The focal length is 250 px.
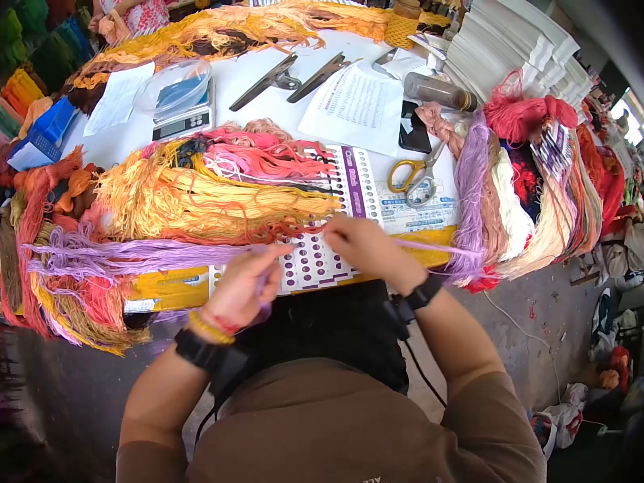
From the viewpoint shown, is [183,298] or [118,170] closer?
[183,298]

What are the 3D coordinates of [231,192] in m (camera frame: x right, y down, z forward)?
(-0.146, -0.080, 0.379)

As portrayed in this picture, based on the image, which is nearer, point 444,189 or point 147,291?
point 147,291

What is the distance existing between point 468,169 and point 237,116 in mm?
518

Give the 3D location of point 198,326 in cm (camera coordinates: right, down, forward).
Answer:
(-13.9, 9.6, 24.4)

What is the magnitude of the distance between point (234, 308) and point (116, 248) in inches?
11.54

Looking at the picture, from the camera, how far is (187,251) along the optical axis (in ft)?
1.190

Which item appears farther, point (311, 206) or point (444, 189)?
point (444, 189)

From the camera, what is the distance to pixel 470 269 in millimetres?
414

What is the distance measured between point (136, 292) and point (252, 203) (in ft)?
0.878

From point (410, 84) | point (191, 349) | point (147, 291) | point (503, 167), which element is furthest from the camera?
point (410, 84)

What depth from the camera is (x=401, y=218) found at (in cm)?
43.9

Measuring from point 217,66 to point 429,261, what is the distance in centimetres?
75.8

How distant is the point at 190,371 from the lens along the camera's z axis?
223mm

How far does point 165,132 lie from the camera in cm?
43.1

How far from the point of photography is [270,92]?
1.670 ft

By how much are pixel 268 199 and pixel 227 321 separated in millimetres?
206

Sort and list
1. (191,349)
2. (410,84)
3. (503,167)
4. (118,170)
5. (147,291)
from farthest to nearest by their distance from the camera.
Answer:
1. (410,84)
2. (503,167)
3. (118,170)
4. (147,291)
5. (191,349)

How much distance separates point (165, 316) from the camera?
1.558 feet

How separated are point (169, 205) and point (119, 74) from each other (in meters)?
0.718

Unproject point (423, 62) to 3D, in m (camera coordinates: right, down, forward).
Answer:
(0.349, -0.587, 0.606)

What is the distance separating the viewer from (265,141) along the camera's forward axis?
439 millimetres

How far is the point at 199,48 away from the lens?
52.8 cm
